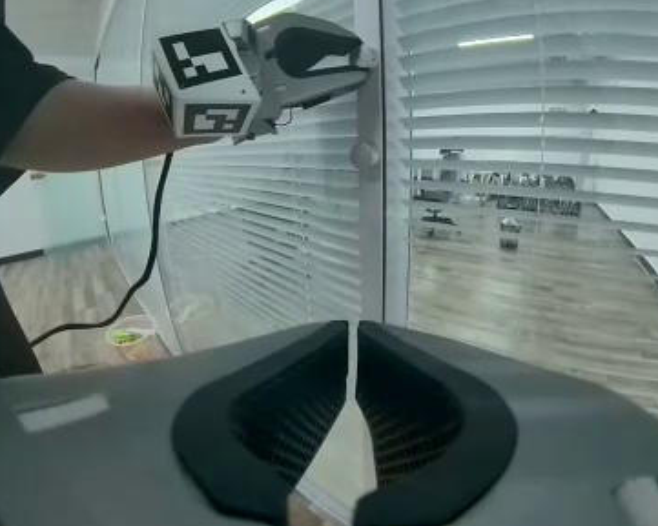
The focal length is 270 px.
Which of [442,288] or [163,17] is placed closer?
[442,288]

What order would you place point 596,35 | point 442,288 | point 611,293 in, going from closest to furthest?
point 596,35 < point 611,293 < point 442,288

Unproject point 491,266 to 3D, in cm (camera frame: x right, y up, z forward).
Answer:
(16.2, -0.9, 25.3)

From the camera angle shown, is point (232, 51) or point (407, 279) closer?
point (232, 51)

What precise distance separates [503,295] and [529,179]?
11.9 centimetres

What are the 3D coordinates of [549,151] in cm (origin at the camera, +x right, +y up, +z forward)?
(19.6, 9.0, 18.5)

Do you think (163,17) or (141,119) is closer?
(141,119)

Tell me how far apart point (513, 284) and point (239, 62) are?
318 millimetres

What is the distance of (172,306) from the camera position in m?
0.86

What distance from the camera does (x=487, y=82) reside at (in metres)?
0.20

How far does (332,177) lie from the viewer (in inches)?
12.76

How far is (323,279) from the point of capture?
15.18 inches

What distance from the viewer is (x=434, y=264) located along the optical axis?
290 mm

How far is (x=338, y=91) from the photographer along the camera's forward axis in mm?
240

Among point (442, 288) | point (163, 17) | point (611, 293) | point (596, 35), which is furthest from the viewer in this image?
point (163, 17)

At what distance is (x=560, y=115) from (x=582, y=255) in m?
0.13

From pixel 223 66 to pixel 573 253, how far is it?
0.34 meters

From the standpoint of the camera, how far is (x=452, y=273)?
0.28 metres

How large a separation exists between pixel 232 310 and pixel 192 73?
19.13 inches

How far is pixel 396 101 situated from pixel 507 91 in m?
0.12

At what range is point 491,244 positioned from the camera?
248mm

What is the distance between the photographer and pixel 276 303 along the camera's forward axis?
1.527 ft

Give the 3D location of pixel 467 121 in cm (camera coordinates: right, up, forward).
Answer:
(13.5, 13.5, 22.3)
